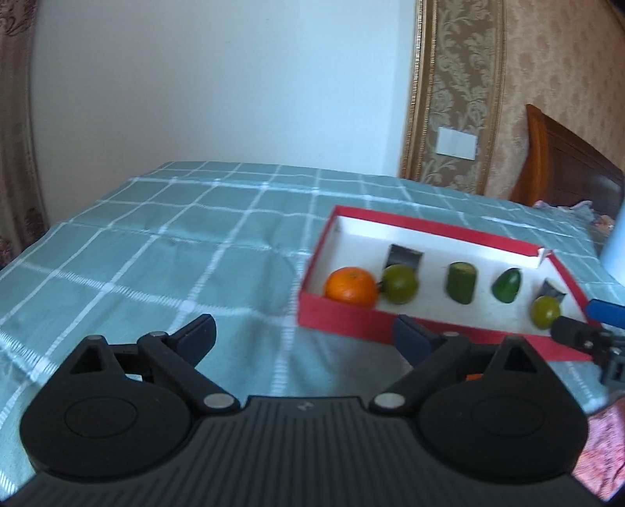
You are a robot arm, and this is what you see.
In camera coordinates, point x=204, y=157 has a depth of 80 cm.
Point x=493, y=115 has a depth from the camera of 79 cm.
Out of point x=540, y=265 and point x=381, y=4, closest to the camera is point x=540, y=265.
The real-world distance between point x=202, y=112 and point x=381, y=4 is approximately 65 cm.
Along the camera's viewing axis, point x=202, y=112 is 73 cm out.
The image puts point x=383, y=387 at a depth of 17 cm.
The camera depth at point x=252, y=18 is 62 cm.
